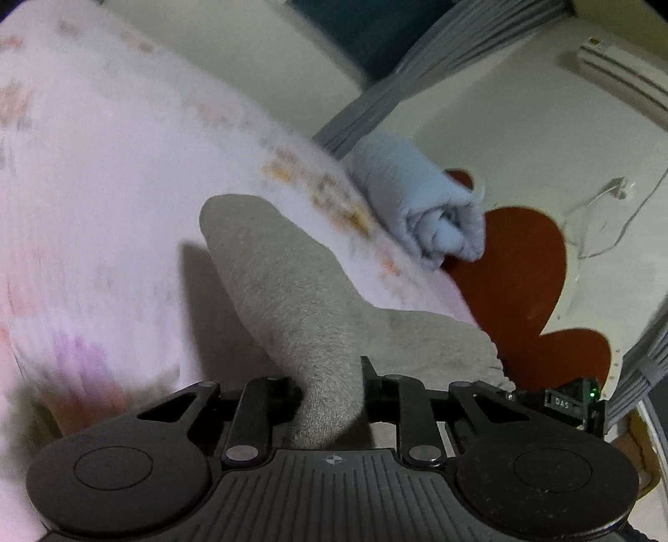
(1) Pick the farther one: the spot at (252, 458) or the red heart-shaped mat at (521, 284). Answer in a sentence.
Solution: In this photo, of the spot at (252, 458) and the red heart-shaped mat at (521, 284), the more distant one is the red heart-shaped mat at (521, 284).
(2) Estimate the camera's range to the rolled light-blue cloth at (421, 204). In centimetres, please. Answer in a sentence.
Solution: The camera is separated from the rolled light-blue cloth at (421, 204) by 96.6 cm.
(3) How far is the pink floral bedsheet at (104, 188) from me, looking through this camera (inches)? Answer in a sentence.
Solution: The range from the camera to the pink floral bedsheet at (104, 188) is 9.0 in.
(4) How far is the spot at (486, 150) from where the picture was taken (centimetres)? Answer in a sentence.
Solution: The depth of the spot at (486, 150) is 145.4 cm.
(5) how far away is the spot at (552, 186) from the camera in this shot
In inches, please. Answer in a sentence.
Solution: The distance from the camera to the spot at (552, 186) is 45.0 in.
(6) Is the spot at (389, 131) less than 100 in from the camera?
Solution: yes
